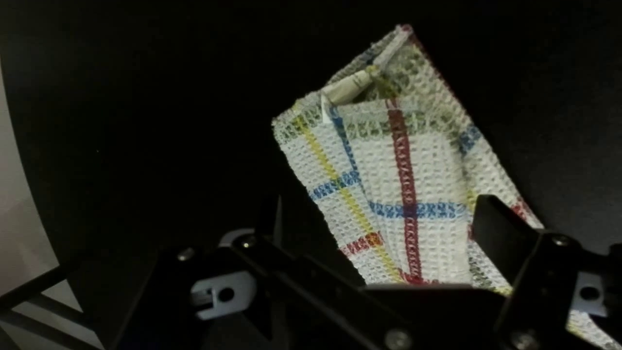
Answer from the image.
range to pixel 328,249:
26.2 centimetres.
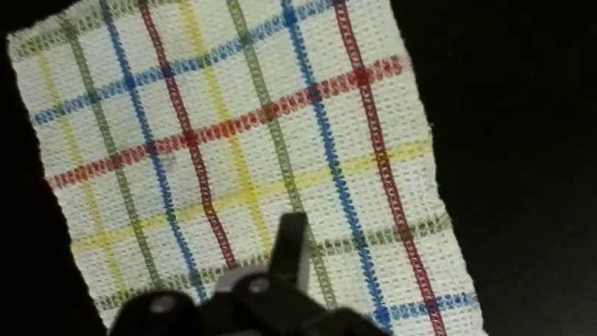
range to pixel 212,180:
34.9 centimetres.
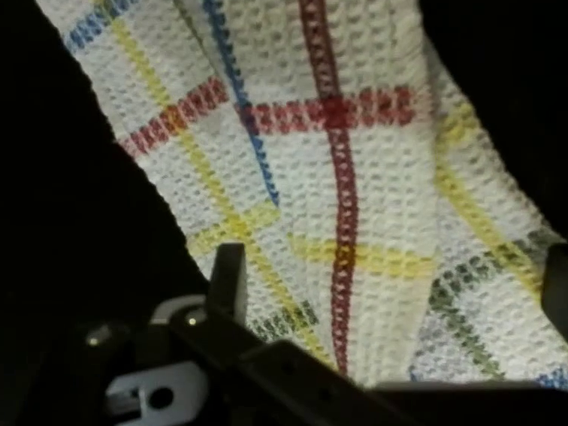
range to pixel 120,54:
20.1 centimetres.
